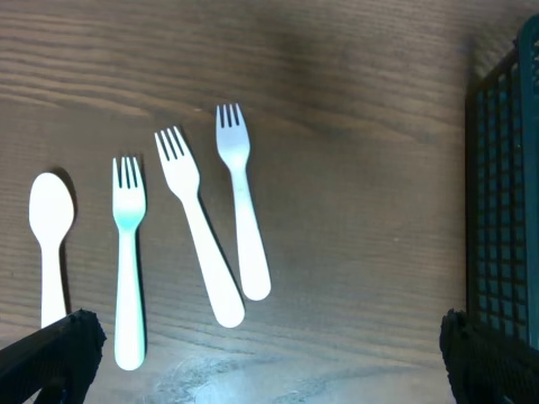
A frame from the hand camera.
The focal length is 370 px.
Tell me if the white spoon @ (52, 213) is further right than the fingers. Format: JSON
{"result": false}
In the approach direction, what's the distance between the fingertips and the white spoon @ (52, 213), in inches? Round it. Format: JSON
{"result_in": 7}
